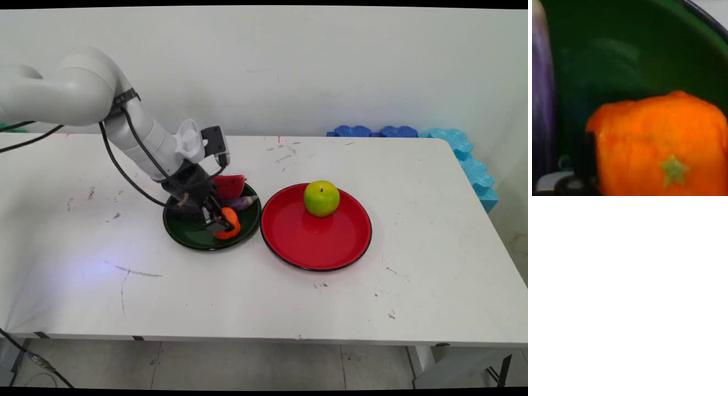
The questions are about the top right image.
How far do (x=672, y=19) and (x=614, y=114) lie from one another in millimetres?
53

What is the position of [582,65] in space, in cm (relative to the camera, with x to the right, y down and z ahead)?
(-2.0, -1.4, 23.6)

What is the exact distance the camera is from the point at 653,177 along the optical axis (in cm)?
18.0

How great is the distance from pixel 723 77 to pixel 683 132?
0.047 m

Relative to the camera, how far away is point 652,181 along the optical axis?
0.180 meters

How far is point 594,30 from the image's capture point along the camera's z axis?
9.16 inches

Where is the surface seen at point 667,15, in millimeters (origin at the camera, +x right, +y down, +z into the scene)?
(15, -32, 224)

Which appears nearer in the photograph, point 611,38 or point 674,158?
point 674,158

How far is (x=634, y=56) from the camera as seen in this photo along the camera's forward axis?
0.773 feet

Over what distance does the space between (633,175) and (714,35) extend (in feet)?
0.232

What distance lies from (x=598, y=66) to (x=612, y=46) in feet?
0.034

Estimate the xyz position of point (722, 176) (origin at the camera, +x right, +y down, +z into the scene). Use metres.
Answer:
(0.029, 0.025, 0.184)

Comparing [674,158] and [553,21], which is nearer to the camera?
[674,158]

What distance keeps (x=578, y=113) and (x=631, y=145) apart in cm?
5.9

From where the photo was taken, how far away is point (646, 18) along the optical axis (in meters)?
0.227

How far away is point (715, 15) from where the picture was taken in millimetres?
246

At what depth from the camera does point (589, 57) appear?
0.236 meters

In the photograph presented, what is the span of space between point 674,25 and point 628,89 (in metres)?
0.033

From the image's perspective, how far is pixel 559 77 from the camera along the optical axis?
0.236 metres

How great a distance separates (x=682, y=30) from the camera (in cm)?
22.4
